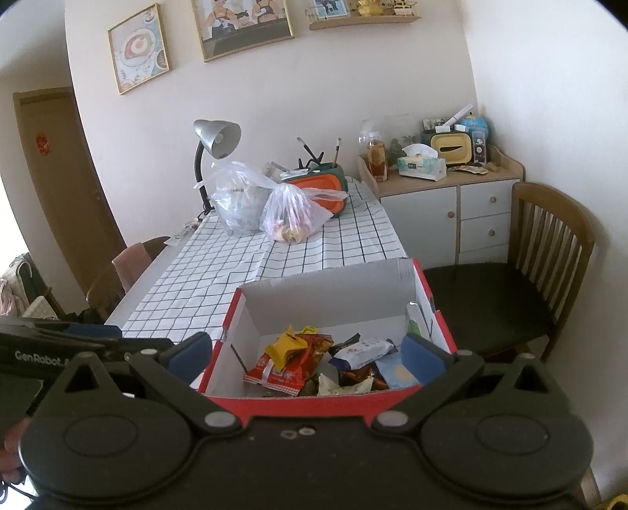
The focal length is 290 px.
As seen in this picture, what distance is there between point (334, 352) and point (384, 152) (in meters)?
0.811

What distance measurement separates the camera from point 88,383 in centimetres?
6.3

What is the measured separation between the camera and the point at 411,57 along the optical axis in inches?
36.32

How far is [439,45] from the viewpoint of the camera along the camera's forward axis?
87.9 cm

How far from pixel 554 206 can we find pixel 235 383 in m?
0.992

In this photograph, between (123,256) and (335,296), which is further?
(123,256)

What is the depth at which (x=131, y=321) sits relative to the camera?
623mm

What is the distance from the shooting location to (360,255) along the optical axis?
65.2cm

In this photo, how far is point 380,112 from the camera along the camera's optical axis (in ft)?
3.460

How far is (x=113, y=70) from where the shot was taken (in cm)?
89.6

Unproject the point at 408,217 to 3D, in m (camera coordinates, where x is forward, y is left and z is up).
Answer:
(0.936, -0.334, 0.164)

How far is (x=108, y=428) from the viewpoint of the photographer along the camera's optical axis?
44 mm

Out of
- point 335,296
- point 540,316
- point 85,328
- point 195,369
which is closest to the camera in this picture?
point 195,369

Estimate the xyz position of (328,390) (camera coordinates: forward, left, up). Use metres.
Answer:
(0.314, -0.023, -0.142)

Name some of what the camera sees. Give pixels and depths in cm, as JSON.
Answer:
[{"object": "wall pictures", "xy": [139, 49], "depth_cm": 85.3}]

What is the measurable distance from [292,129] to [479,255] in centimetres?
89.9

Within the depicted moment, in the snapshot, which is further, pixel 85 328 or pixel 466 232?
pixel 466 232

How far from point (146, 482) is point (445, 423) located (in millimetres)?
59
